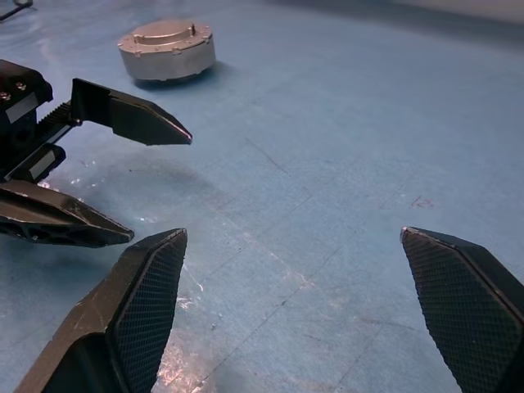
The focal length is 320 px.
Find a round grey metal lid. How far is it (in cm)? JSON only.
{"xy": [164, 36], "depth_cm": 30.6}
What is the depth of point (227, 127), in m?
0.277
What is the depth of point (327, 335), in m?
0.147
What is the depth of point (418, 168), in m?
0.229
